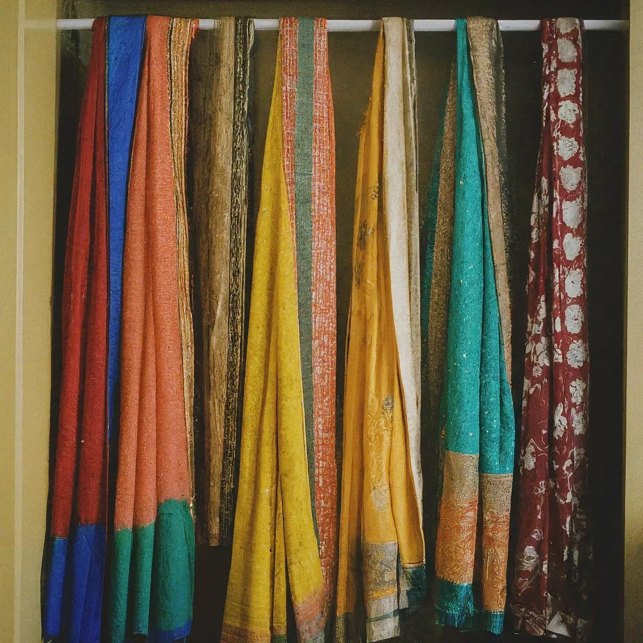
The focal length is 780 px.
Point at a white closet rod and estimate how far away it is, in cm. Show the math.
Location: (376, 25)
Edges: (56, 22), (627, 25)
Apparent span = sqrt((627 - 56)^2 + (25 - 22)^2) = 571 px
Actual span: about 87.5 cm
Distance = focal length * actual span / apparent span = 780 * 87.5 / 571 = 119.5 cm
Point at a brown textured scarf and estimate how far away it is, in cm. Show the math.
Location: (221, 249)
Edges: (217, 542), (225, 18)
Apparent span = sqrt((225 - 217)^2 + (542 - 18)^2) = 524 px
Actual span: about 80.7 cm
Distance = focal length * actual span / apparent span = 780 * 80.7 / 524 = 120.1 cm
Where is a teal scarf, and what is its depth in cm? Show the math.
Location: (472, 389)
Edges: (463, 20), (472, 627)
Apparent span = sqrt((472 - 463)^2 + (627 - 20)^2) = 607 px
Actual span: about 89.7 cm
Distance = focal length * actual span / apparent span = 780 * 89.7 / 607 = 115.3 cm
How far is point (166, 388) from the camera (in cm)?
115.5
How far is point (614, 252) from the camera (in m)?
1.270
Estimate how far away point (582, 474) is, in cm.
117.0
